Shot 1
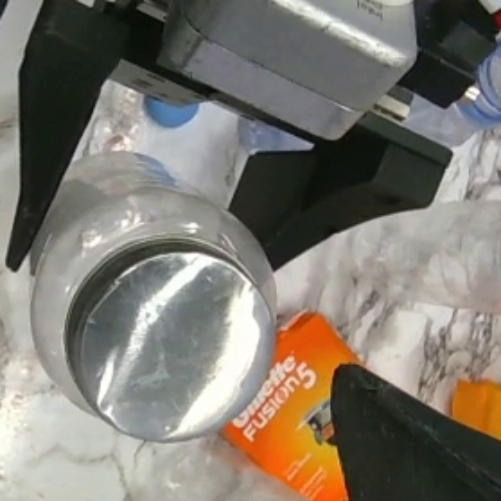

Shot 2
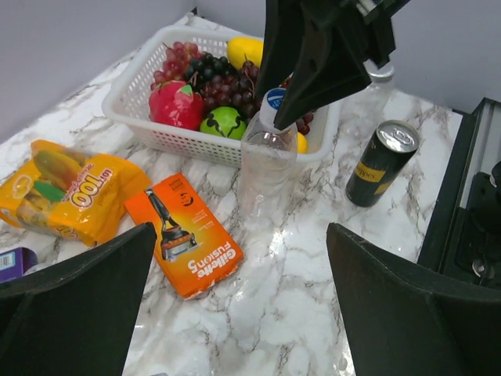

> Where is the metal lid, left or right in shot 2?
right
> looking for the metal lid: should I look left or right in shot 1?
left
